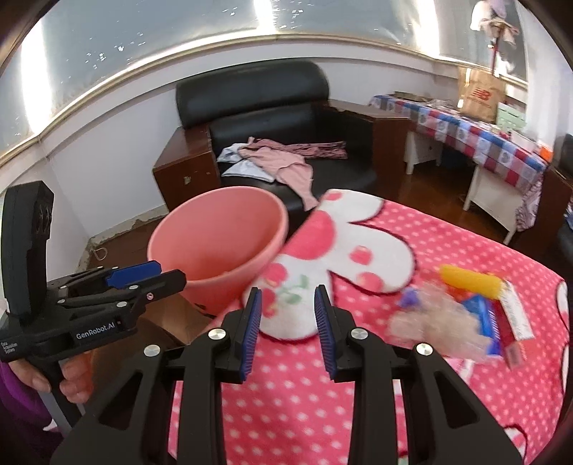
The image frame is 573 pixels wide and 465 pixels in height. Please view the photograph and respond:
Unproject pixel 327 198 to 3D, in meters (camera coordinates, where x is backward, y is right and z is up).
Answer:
(-0.371, 0.069, 0.064)

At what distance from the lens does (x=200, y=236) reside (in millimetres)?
421

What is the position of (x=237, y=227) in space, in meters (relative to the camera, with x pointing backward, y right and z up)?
(-0.449, -0.104, 0.018)

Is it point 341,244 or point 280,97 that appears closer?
point 341,244

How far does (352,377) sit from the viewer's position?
66mm

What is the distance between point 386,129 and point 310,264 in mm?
670

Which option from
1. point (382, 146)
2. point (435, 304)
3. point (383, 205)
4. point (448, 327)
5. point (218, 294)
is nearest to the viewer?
point (448, 327)

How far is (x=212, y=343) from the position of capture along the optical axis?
7.4 centimetres

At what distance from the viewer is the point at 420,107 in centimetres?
104.2

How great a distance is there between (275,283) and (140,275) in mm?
155

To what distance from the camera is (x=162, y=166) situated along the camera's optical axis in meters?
0.516

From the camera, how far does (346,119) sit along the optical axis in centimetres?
80.3

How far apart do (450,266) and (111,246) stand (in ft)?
5.784

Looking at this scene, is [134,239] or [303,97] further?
[134,239]

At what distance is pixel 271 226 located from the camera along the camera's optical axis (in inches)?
15.58

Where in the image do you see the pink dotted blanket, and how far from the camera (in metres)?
(310, 405), 0.158 metres

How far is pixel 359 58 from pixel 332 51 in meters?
0.223

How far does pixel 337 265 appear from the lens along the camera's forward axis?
278 mm
